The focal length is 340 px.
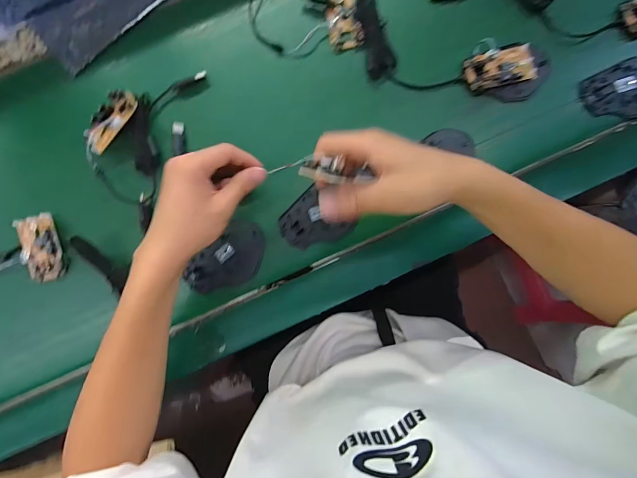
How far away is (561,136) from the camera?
45.8cm

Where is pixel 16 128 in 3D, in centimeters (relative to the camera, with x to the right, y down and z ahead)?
(-46.4, -16.9, 51.4)

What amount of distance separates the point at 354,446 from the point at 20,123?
2.097 feet

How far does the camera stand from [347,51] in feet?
1.503

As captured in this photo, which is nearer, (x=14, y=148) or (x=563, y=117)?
(x=563, y=117)

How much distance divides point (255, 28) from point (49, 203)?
0.460m

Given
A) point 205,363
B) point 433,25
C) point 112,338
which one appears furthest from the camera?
point 433,25

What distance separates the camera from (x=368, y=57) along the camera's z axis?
0.451m

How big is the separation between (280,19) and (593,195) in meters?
0.662

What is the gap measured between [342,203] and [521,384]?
24.8cm

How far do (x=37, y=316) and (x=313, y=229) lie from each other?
0.575 meters

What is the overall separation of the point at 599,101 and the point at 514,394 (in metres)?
0.403

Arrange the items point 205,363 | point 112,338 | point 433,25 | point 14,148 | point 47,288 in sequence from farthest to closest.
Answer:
point 47,288
point 14,148
point 433,25
point 205,363
point 112,338

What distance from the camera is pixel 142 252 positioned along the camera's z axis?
31.5 cm

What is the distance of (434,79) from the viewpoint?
45.2 cm

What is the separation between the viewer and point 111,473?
305mm

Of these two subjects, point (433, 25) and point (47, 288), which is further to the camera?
point (47, 288)

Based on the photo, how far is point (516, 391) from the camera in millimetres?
322

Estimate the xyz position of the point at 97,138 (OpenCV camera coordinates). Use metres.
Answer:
(-0.283, -0.128, 0.429)

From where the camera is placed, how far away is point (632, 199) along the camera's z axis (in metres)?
0.654

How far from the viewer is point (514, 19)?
1.516 ft

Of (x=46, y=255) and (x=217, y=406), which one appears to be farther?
(x=217, y=406)

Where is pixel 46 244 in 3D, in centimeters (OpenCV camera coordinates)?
(-34.4, 0.7, 42.6)
